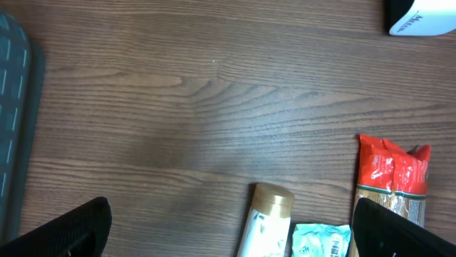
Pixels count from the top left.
the mint-green packet lateral offset relative to the gripper (inches; positive means right)	+4.5
Image-frame vertical shift to point the fingers at the mint-green packet	down
TCP approach offset of the mint-green packet (inches)	4.9
